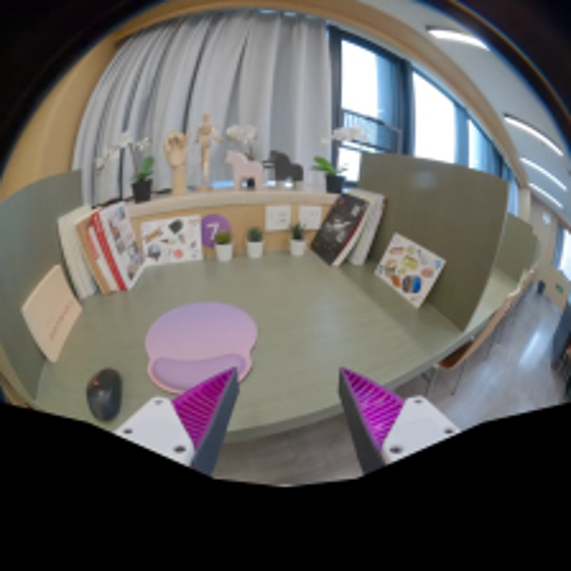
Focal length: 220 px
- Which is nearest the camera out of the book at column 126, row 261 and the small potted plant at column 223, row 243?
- the book
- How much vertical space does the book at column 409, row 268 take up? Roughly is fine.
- 12 cm
